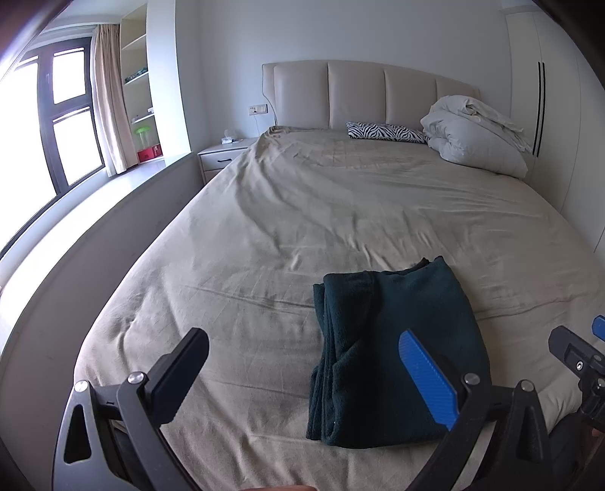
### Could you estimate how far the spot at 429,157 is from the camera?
The distance between the lens and the spot at 429,157 is 1.120m.

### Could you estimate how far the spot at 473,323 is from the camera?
The distance between the lens and the spot at 473,323 is 0.255m.

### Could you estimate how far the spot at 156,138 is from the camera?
The distance between the lens and the spot at 156,138 is 2.001m.

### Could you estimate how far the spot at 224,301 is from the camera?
The distance between the lens and the spot at 224,301 is 0.357m.

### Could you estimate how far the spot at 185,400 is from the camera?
The distance between the lens and the spot at 185,400 is 0.225m.

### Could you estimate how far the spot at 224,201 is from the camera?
The distance between the lens and the spot at 224,201 is 0.658m.

